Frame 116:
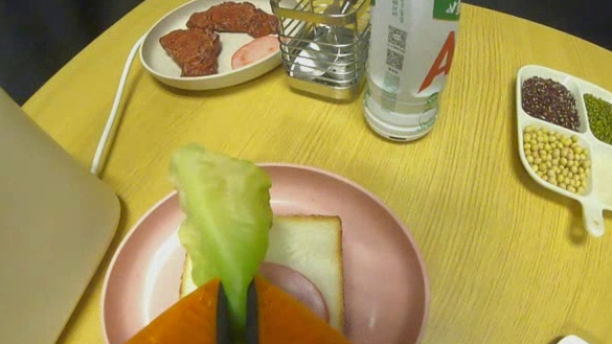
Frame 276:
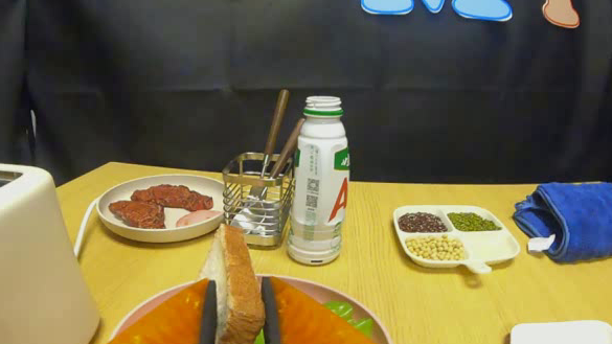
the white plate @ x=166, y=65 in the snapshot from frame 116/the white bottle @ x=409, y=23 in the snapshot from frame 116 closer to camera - the white bottle
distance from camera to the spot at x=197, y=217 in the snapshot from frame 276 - 16.6 inches
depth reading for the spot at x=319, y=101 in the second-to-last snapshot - 11.3 inches
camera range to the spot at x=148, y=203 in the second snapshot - 17.1 inches
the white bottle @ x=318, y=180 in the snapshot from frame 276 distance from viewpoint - 13.1 inches
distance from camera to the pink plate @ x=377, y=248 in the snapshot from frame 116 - 7.8 inches
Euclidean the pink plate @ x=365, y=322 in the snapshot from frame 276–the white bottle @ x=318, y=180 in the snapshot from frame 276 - 6.4 inches
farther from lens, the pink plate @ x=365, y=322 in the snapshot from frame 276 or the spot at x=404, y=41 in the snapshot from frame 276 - the spot at x=404, y=41 in the snapshot from frame 276
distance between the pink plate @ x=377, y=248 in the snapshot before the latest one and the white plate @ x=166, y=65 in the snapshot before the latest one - 11.6 inches
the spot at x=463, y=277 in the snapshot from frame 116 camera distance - 7.5 inches
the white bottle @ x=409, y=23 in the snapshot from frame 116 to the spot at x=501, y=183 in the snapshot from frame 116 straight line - 5.8 inches
